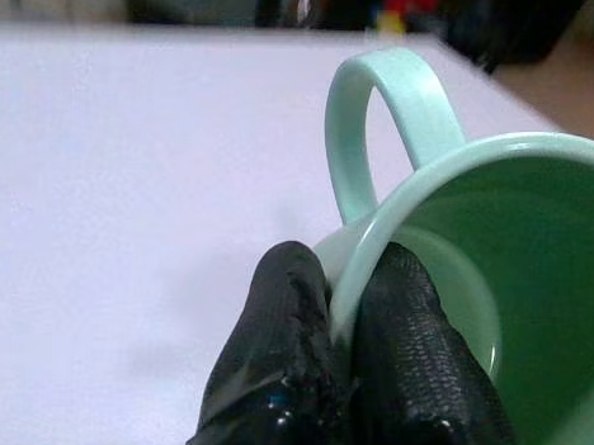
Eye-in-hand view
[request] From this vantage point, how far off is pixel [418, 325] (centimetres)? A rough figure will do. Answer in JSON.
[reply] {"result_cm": 7}
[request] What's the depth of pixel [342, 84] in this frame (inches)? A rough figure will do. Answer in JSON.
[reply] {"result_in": 5}
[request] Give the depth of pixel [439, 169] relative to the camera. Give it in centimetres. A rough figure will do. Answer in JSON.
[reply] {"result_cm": 8}
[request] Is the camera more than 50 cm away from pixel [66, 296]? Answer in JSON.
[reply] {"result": false}
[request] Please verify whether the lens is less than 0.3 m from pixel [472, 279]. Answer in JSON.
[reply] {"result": true}
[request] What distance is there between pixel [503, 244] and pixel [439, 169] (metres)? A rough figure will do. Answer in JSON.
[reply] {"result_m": 0.06}
